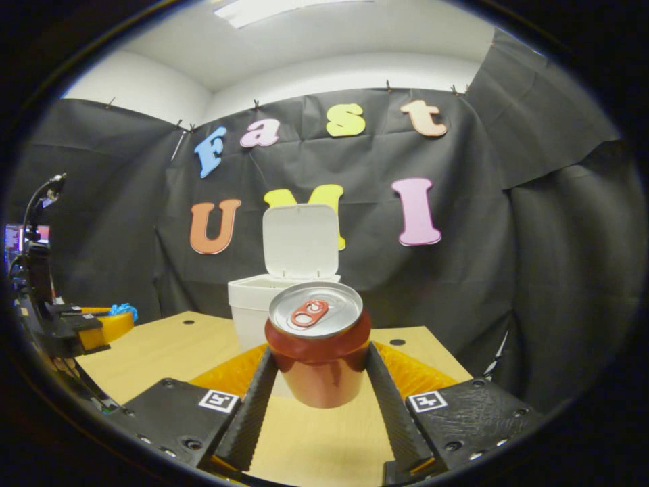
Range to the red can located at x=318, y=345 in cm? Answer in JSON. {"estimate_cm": 9.8}
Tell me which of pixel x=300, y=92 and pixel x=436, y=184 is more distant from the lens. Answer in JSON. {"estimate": "pixel x=300, y=92"}
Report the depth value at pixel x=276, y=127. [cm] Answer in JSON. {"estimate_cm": 98.8}
